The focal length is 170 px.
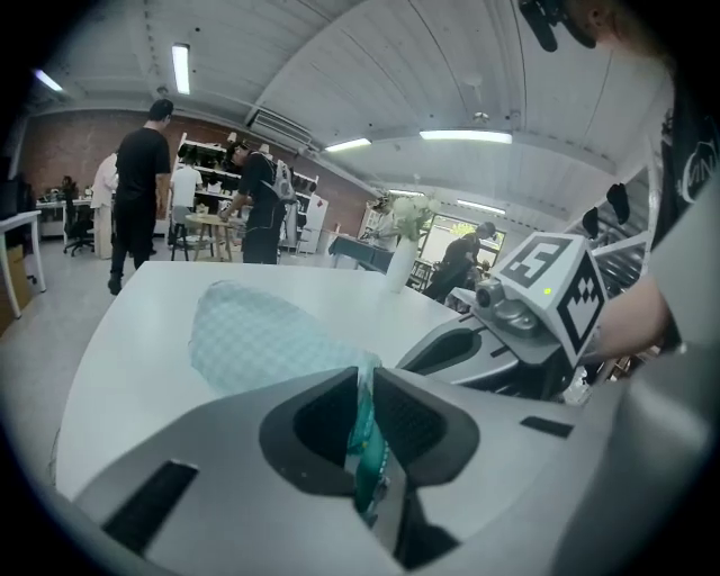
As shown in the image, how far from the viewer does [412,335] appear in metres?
0.319

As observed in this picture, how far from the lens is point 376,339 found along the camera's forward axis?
27.5 centimetres

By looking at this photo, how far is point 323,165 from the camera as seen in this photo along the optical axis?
4009 mm

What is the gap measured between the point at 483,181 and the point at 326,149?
136.98 inches

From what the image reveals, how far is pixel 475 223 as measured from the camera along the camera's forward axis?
188.64 inches

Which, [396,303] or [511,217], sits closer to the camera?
[396,303]

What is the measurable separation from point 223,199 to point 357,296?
12.716ft

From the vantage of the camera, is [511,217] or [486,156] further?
[511,217]

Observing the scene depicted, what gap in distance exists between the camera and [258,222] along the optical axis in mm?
1280

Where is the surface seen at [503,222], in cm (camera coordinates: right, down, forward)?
(435.6, -203.5, 423.8)

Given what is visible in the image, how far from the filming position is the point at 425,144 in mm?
2512

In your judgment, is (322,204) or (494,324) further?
(322,204)

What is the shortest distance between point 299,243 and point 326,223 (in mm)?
1210

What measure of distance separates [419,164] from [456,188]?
43.30 inches

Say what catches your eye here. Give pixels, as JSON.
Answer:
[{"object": "curved white ceiling", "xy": [450, 68]}]

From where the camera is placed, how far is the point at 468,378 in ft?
0.321

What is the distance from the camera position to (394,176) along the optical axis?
435.4cm

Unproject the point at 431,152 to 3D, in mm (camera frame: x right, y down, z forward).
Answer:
(1332, -2661, 2702)
